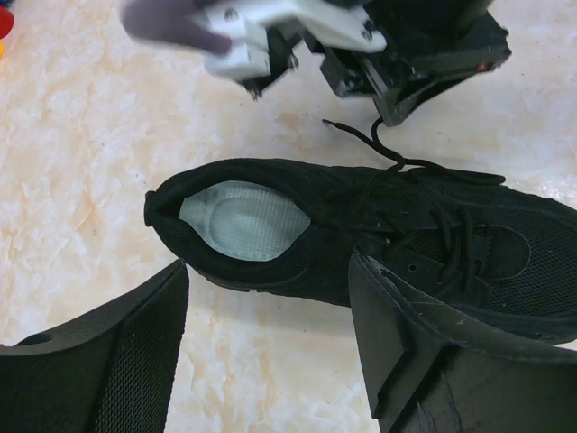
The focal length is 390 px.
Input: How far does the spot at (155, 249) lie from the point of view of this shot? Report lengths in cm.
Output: It's about 33.5 cm away.
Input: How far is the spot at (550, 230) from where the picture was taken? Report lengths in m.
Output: Somewhere near 0.209 m.
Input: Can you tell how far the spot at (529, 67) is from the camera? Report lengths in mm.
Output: That's 291 mm.
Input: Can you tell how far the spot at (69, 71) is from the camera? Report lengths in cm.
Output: Its depth is about 40.5 cm.
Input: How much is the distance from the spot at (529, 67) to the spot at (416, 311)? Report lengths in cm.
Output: 27.8 cm or so.
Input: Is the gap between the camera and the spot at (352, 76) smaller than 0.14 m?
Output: No.
